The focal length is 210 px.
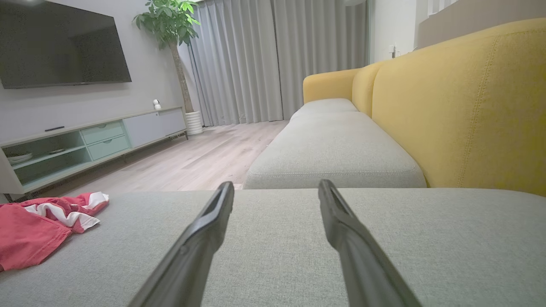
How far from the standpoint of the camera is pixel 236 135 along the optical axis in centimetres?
303.3

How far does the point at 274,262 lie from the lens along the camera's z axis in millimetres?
266

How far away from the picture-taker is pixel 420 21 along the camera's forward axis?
1.399 m

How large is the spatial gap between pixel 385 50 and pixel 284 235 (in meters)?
2.646

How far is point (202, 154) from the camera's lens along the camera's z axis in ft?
7.642

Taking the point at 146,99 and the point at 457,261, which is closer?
the point at 457,261

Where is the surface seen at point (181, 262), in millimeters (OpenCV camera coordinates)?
(-29, 29, 65)

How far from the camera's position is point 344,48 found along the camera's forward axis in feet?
10.811

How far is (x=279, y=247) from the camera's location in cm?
28.8

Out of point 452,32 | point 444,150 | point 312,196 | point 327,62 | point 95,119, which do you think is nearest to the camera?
point 312,196

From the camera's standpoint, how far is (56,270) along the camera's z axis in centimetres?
30.6

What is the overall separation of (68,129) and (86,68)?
2.590 feet

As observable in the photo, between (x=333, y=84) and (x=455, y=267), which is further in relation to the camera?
(x=333, y=84)

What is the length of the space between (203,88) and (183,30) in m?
1.149

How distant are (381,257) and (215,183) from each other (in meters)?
1.504

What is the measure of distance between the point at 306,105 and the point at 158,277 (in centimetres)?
247.2

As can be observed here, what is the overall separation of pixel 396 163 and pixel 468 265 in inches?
16.96

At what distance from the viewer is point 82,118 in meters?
2.107

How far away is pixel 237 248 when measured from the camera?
0.297 metres

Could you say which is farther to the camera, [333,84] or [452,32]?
[333,84]

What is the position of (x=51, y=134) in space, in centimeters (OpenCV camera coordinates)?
(-178.9, -28.9, 161.5)

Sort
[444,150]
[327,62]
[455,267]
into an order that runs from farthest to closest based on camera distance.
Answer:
[327,62] > [444,150] > [455,267]

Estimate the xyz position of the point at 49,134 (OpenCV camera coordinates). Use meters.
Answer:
(-1.797, -0.291, 1.608)
